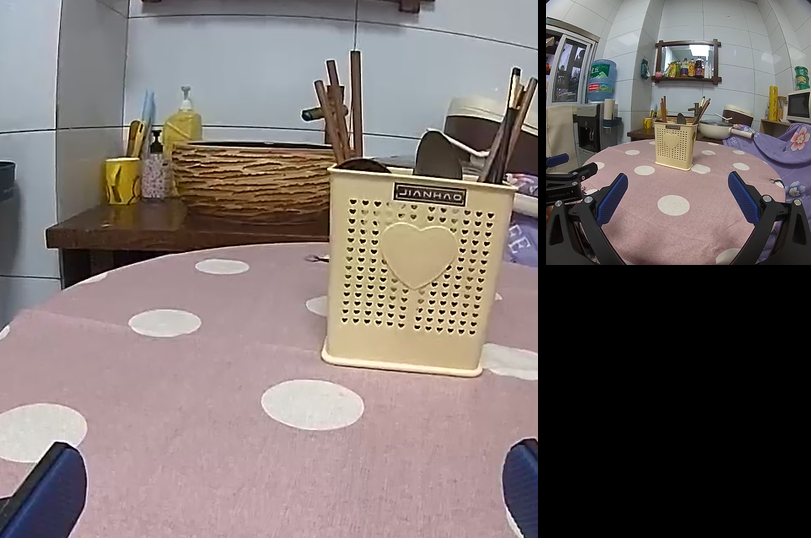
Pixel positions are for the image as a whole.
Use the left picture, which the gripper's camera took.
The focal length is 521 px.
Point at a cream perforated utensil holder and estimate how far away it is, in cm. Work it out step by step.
Position in the image: (419, 267)
Endpoints: (330, 264), (495, 280)
Apparent span = √((495 − 330)² + (280 − 264)²) = 166 px
Real span ≈ 12.8 cm
Distance = focal length × real span / apparent span = 521 × 12.8 / 166 = 40.2 cm
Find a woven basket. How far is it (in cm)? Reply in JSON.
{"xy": [252, 180], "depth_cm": 89.3}
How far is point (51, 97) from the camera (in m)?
0.866
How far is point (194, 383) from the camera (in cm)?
37.5
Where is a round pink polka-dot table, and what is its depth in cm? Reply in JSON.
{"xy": [379, 493], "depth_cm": 26.6}
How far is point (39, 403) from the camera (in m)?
0.328
